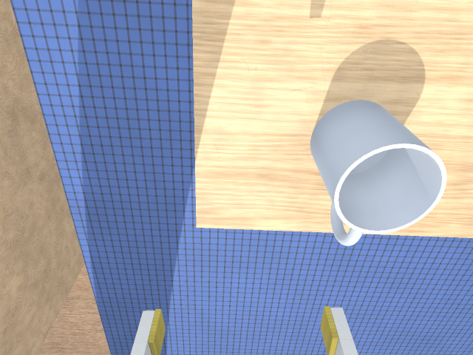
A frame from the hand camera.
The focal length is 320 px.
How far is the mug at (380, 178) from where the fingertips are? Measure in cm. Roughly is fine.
20 cm.
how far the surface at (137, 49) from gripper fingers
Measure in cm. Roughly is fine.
21 cm.
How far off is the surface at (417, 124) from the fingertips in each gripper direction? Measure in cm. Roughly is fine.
15 cm right; 2 cm up; 17 cm forward.
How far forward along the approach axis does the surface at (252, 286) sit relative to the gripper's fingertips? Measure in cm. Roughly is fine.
18 cm.
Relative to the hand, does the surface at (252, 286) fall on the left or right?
Right.
